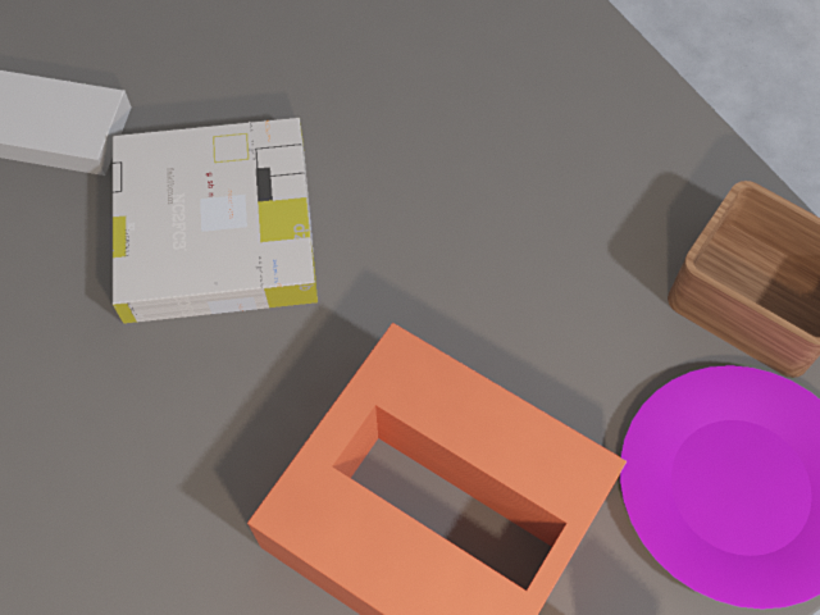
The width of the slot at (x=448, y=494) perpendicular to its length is 51 millimetres.
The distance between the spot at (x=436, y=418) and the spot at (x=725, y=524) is 221 millimetres.
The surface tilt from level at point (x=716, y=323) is 90°.
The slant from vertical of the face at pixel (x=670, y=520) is 68°.
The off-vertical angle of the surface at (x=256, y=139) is 90°.
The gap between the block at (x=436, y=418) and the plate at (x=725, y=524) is 6 millimetres.
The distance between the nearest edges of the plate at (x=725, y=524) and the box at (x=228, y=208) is 253 millimetres.
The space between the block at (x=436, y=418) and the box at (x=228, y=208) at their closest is 77 millimetres.
